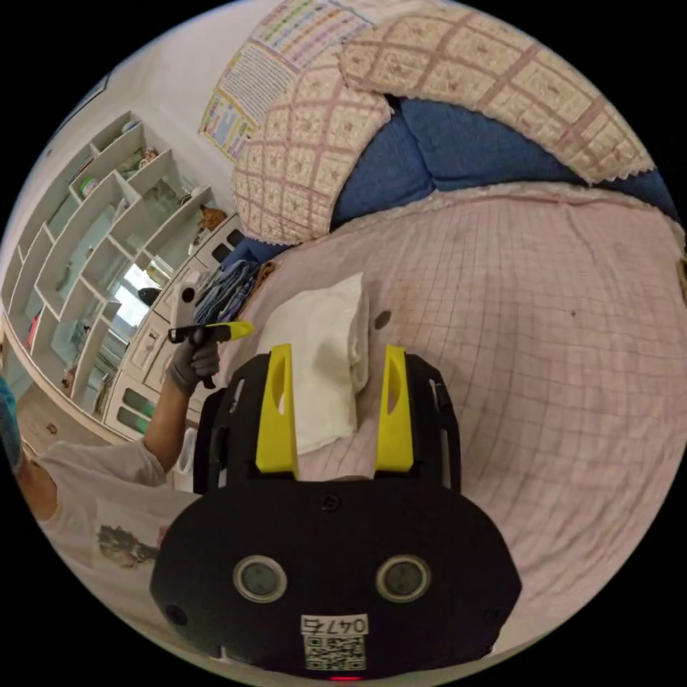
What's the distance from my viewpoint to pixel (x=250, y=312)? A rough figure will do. 72 cm
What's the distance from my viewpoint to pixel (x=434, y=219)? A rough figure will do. 36 cm
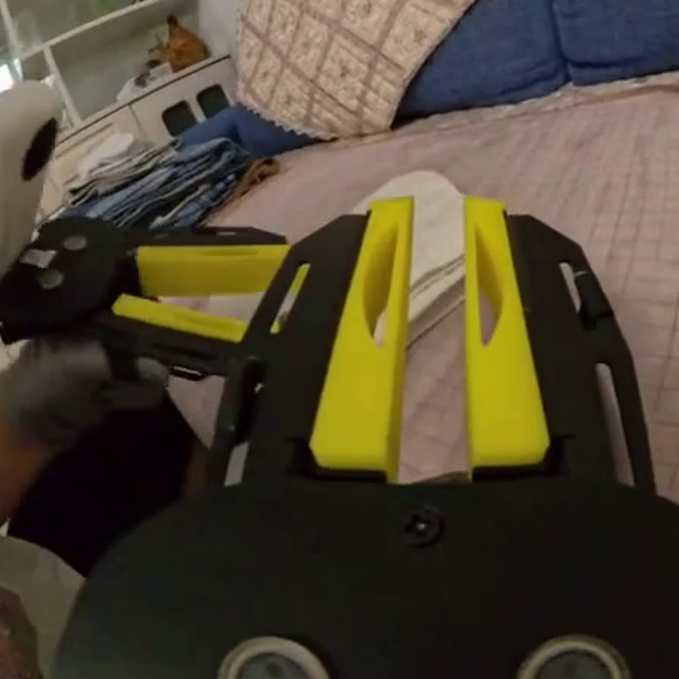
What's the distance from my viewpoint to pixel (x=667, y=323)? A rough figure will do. 20 cm
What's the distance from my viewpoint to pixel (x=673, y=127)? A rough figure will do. 31 cm
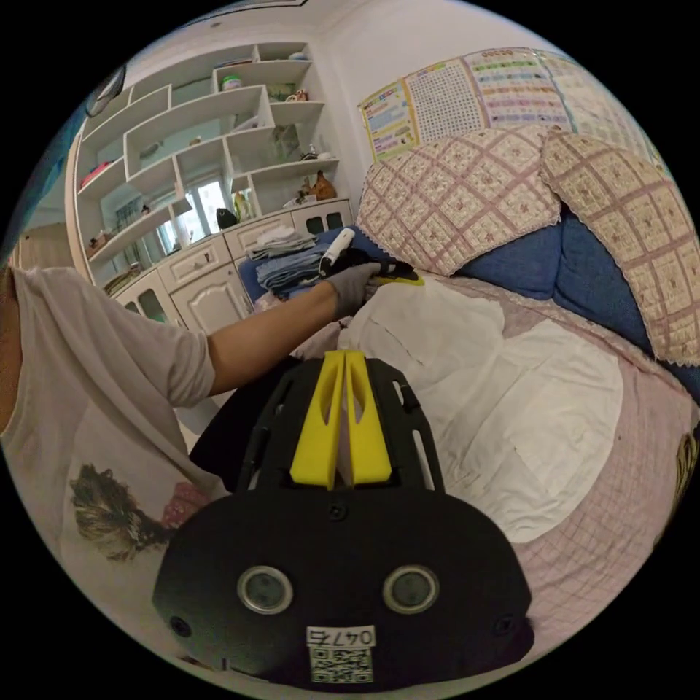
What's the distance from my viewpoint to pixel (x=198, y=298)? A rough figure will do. 122 cm
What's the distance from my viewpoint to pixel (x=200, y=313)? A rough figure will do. 126 cm
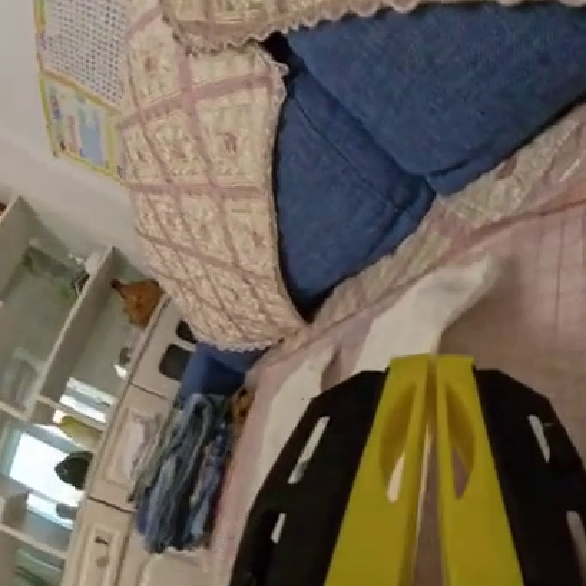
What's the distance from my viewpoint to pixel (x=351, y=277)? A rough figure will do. 71 cm
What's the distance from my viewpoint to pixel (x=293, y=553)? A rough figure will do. 6 cm
